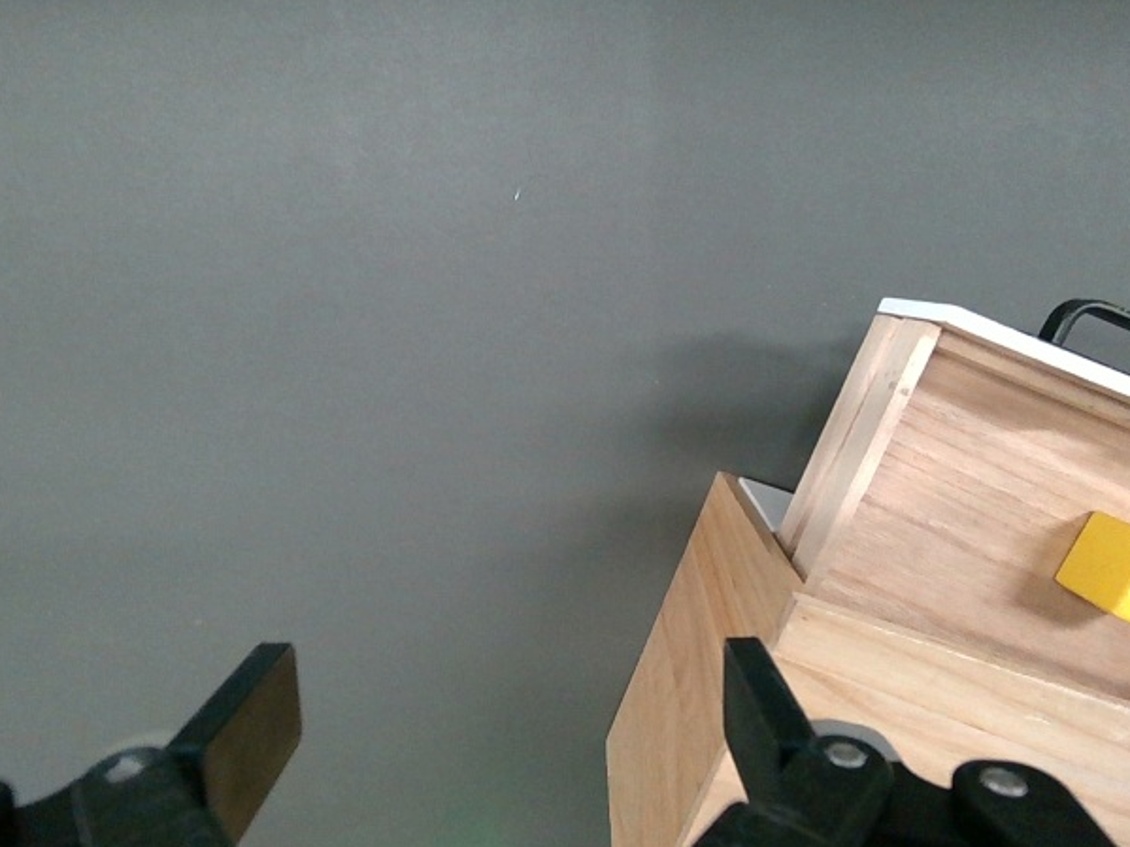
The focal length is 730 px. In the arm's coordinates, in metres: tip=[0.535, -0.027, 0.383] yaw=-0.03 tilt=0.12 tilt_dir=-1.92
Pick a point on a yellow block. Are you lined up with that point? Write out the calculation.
Yellow block: at (1110, 568)
Spot straight below the gripper: (566, 388)
Error right in the picture: about 0.295 m
Error up in the picture: about -0.074 m
Picture right, in the arm's axes = (cos(yaw), sin(yaw)) = (cos(-0.03), sin(-0.03)) = (1.000, -0.030)
Picture up, in the arm's axes = (-sin(yaw), cos(yaw)) = (0.030, 1.000)
Move = error right * picture right + error up * picture up = 0.295 * (1.000, -0.030) + (-0.074) * (0.030, 1.000) = (0.293, -0.083) m
Target = tip + move = (0.535, -0.027) + (0.293, -0.083) = (0.828, -0.110) m
Distance to move = sqrt(0.293^2 + (-0.083)^2) = 0.305 m
Lined up (within 0.02 m)? 0.305 >= 0.02, so no
